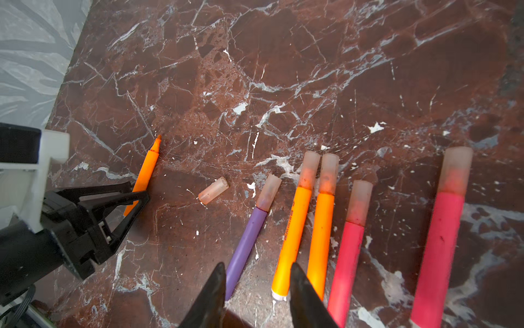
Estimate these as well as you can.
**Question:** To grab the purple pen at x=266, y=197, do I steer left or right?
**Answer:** right

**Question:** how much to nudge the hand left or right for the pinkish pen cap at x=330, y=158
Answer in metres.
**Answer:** right 0.075

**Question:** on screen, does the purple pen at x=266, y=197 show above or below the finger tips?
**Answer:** above

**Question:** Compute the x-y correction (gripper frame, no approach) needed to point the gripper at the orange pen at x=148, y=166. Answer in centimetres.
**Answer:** left 15.4, then down 3.6

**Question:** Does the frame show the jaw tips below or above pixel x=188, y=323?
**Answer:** above

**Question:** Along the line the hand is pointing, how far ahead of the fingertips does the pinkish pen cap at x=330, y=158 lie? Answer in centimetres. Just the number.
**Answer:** 9.9

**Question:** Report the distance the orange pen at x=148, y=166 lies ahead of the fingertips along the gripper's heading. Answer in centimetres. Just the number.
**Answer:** 18.1

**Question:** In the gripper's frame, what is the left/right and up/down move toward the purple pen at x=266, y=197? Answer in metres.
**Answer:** right 0.014, then down 0.028

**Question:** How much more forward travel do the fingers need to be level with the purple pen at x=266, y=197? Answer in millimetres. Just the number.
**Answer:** 97

